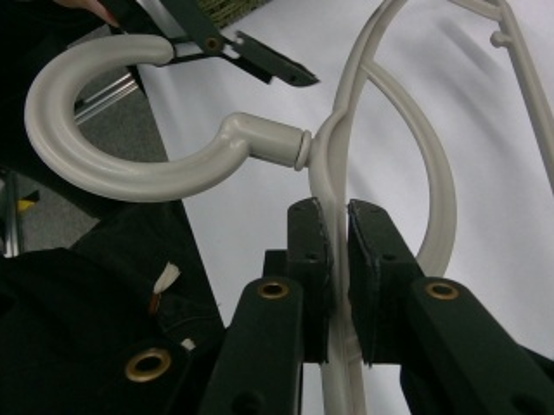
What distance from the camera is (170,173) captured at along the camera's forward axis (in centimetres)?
9.0

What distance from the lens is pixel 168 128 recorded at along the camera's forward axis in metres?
0.316

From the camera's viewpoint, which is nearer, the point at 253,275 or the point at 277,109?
the point at 253,275

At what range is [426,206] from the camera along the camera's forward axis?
0.224 m

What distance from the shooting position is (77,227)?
116.7 centimetres

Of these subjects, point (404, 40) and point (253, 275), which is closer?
point (253, 275)

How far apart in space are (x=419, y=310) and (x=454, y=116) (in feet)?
0.690

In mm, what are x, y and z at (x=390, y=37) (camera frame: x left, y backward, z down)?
(-85, -277, -128)

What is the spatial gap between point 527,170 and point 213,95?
0.767 ft

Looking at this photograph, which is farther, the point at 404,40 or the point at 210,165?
the point at 404,40

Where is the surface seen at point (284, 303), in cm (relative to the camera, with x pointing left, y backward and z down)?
(-0.1, -6.5, 1.7)

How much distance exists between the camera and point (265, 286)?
0.071 meters

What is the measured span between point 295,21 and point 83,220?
41.62 inches

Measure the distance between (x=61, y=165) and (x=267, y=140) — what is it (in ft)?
0.157

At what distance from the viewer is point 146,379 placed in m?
0.054

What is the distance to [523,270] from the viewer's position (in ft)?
0.635

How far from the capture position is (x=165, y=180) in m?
0.090
